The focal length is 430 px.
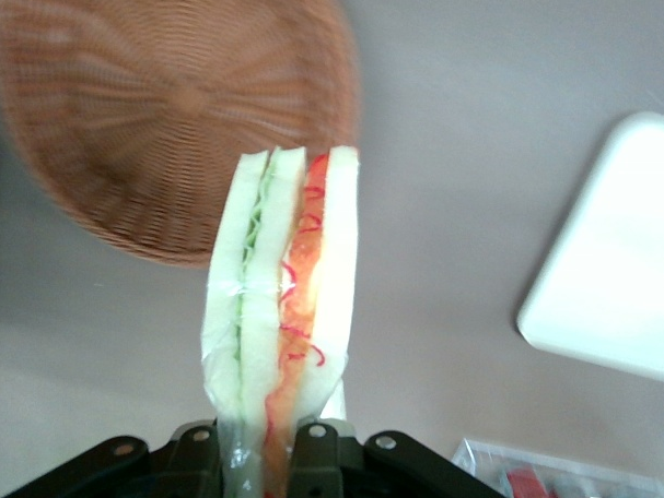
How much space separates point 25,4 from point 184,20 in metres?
0.113

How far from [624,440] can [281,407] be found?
638mm

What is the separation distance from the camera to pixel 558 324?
1.603 ft

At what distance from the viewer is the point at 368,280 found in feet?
1.529

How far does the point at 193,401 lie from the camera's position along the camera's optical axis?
0.525 metres

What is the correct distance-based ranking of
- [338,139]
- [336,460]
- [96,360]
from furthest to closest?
1. [96,360]
2. [338,139]
3. [336,460]

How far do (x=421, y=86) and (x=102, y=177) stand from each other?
0.310m

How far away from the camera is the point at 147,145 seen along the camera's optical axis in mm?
398

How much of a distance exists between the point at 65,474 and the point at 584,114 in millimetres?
467

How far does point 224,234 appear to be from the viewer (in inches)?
5.13

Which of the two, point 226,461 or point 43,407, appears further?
point 43,407

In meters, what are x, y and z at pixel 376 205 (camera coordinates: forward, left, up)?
(0.434, -0.046, 0.044)

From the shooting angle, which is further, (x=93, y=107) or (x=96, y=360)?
(x=96, y=360)

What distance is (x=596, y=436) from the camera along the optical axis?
0.557 metres

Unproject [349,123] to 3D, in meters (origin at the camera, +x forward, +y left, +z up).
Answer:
(0.349, -0.014, 0.103)

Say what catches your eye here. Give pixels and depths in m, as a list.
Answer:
- basket (146, 104): 0.385 m
- tray (615, 267): 0.461 m
- sandwich (283, 311): 0.119 m

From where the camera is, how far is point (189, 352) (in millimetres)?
498

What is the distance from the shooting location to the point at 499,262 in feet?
1.509
